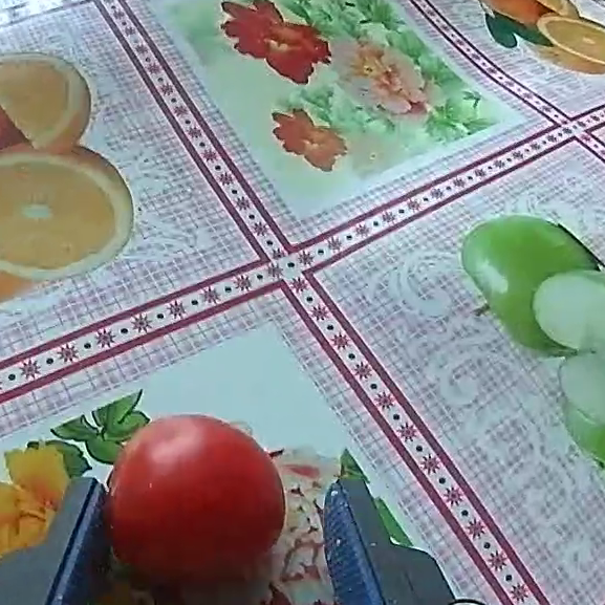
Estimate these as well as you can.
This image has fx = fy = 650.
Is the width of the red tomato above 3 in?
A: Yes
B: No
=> B
